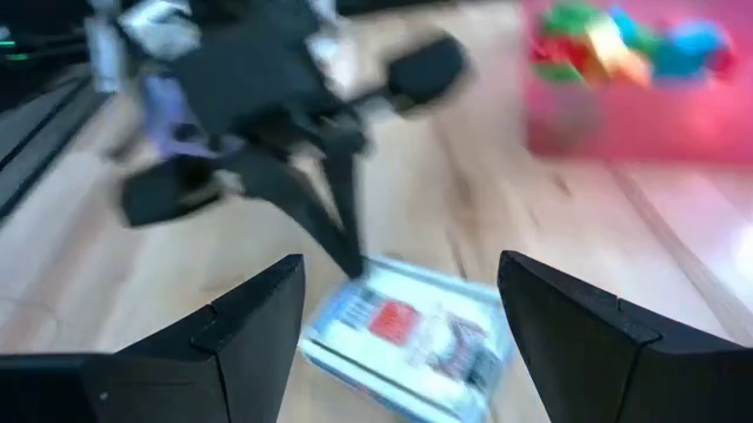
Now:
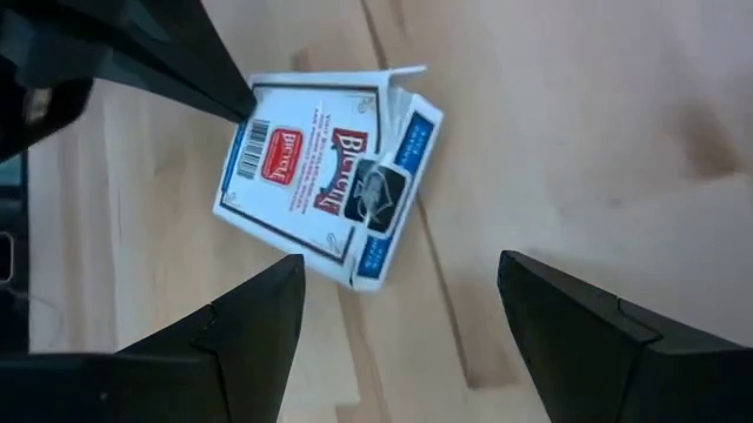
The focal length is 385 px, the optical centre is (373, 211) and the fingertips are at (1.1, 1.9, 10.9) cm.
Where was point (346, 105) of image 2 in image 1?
[468, 305]
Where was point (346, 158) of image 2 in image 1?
[466, 343]
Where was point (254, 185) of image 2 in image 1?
[360, 335]
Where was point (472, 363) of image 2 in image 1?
out of view
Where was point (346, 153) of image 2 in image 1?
[466, 339]
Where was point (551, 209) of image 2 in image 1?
out of view
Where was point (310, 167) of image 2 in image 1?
[427, 339]
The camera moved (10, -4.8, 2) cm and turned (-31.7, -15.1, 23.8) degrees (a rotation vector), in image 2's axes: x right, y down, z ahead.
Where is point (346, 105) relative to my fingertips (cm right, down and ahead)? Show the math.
Same point in image 1: (468, 305)
Lens distortion: small
Corrected for the turn = (468, 305) rotated by (31.7, 15.1, -23.8) degrees = (582, 9)
Parallax in x = 582 - 346 = 236 px
Pixels from centre = 582 - 373 = 209 px
Depth = (focal length * move right - pixels from centre * move ahead) / parallax = (385 * 10 - 209 * 2) / 236 = (3850 - 418) / 236 = 3432 / 236 = 14.5 cm
Right of the camera = (x - centre x) * depth / focal length = (346 - 373) * 14.5 / 385 = -1.0 cm
Down from the camera = (y - centre y) * depth / focal length = (105 - 211) * 14.5 / 385 = -4.0 cm
From the fingertips = (right, down, depth) - fingertips = (-1.0, -4.0, 14.5) - (1.1, 1.9, 10.9) = (-2.1, -5.9, 3.6) cm
If I closed now, would that point be between the fingertips? no
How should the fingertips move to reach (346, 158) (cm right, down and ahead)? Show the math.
Same point in image 1: (466, 343)
Lens distortion: small
Corrected for the turn = (466, 343) rotated by (31.7, 15.1, -23.8) degrees = (588, 53)
Parallax in x = 588 - 346 = 242 px
Pixels from centre = 588 - 373 = 215 px
Depth = (focal length * move right - pixels from centre * move ahead) / parallax = (385 * 10 - 215 * 2) / 242 = (3850 - 430) / 242 = 3420 / 242 = 14.1 cm
Right of the camera = (x - centre x) * depth / focal length = (346 - 373) * 14.1 / 385 = -1.0 cm
Down from the camera = (y - centre y) * depth / focal length = (158 - 211) * 14.1 / 385 = -1.9 cm
From the fingertips = (right, down, depth) - fingertips = (-1.0, -1.9, 14.1) - (1.1, 1.9, 10.9) = (-2.1, -3.8, 3.2) cm
If I closed now, would that point be between the fingertips? no
